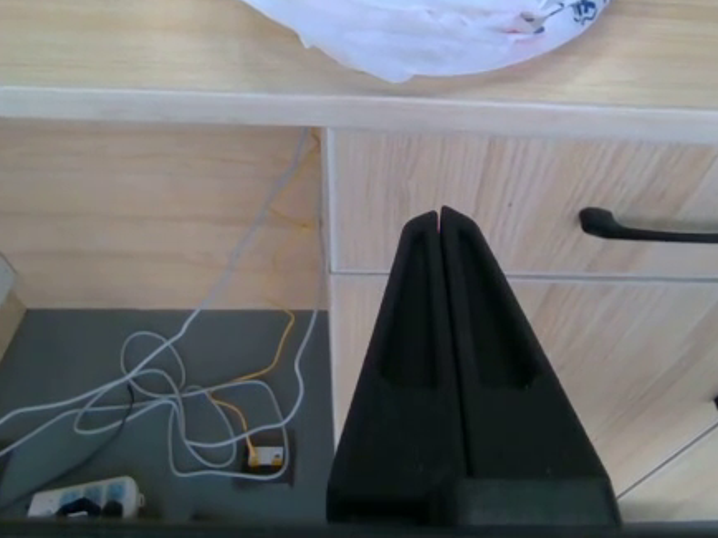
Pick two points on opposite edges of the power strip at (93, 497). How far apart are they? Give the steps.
True size ~ 18.8 cm
Edges: (33, 497), (143, 497)
Apparent size = 143 - 33 = 110 px
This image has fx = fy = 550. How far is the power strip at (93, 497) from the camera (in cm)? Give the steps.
Distance from the camera = focal length * true size / apparent size = 550 * 18.8 / 110 = 94.0 cm
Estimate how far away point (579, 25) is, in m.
0.300
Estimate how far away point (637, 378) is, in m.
0.515
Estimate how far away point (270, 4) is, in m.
0.265
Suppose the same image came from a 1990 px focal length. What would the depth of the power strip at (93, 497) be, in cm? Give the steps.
Distance from the camera = focal length * true size / apparent size = 1990 * 18.8 / 110 = 340.1 cm
